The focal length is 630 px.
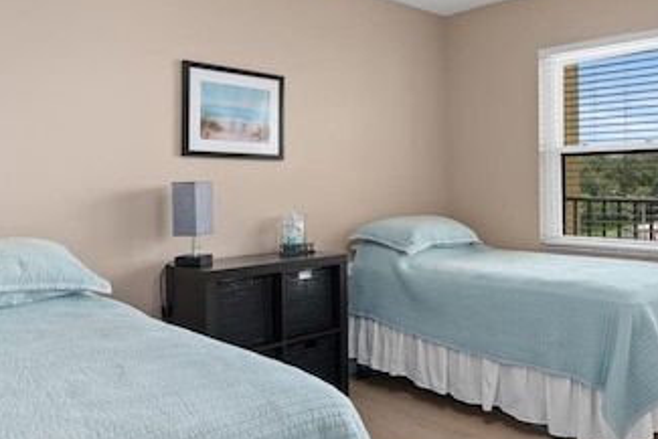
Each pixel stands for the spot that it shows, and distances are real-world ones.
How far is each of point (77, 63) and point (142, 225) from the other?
31.8 inches

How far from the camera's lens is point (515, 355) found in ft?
9.52

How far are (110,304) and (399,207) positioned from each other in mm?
2324

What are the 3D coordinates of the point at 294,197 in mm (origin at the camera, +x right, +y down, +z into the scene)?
(-185, -135, 3875)

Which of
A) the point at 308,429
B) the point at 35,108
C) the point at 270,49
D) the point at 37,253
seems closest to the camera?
the point at 308,429

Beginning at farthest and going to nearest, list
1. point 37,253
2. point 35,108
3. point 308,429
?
point 35,108, point 37,253, point 308,429

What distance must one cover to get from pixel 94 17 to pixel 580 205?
2.94m

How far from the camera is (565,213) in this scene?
3.97 m

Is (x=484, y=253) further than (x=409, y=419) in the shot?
Yes

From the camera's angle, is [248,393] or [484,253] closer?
[248,393]

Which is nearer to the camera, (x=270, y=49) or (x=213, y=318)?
(x=213, y=318)

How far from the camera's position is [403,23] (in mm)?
4380

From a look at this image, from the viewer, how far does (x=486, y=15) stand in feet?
14.2

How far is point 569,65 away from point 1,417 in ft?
12.0

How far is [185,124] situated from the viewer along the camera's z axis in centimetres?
342

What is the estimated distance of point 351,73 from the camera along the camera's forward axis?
162 inches

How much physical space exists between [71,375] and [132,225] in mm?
1776

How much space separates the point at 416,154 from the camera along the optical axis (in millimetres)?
4484

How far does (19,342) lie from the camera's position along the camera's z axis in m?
1.92

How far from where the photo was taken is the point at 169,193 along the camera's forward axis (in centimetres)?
341

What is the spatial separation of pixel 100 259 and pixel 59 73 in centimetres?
87

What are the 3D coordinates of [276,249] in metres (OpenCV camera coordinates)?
(-0.28, 0.18, 3.79)

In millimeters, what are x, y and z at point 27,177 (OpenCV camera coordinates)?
(-1283, -187, 3008)
